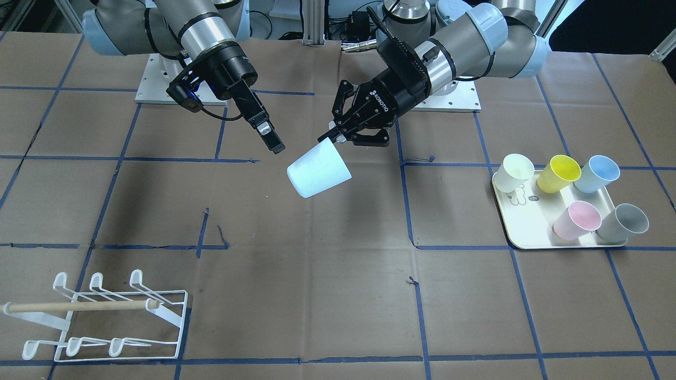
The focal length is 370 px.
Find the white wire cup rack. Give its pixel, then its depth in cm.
(141, 323), 75.0 cm
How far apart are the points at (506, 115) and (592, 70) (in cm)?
40.3
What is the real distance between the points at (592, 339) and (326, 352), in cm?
56.2
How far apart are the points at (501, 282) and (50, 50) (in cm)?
143.9
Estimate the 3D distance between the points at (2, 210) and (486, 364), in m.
1.136
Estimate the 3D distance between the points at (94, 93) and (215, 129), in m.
0.379
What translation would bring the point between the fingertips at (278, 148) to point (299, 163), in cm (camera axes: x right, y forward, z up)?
3.7, -2.4, -2.6
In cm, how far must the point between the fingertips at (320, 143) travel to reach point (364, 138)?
7.2
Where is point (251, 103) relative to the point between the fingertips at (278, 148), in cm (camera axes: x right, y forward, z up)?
-2.5, -7.9, 5.4
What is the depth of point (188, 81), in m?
0.568
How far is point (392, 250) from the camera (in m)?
0.859
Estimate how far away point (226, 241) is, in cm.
84.5
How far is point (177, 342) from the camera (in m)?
0.735
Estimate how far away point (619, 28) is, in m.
2.015
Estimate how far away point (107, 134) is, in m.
0.984
